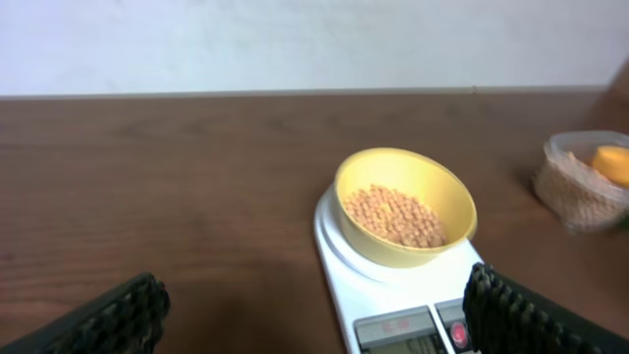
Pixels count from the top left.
The distance from the camera to the yellow bowl at column 457, row 206 is 291 millimeters.
The distance from the camera to the surface at column 42, row 149 is 369 millimeters.
The distance from the camera to the surface at column 474, row 29 is 596 millimeters.
The distance from the camera to the surface at column 75, row 295 is 250 millimeters.
